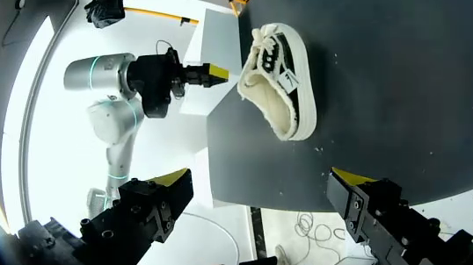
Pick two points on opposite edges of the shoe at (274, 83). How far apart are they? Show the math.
Actual size ~ 13.5 cm
Endpoints: (237, 90), (309, 78)
Size in the image = sqrt((309 - 237)**2 + (90 - 78)**2) = 73 px
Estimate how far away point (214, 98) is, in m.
0.694
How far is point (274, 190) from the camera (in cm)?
38.1
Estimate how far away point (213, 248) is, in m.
1.334
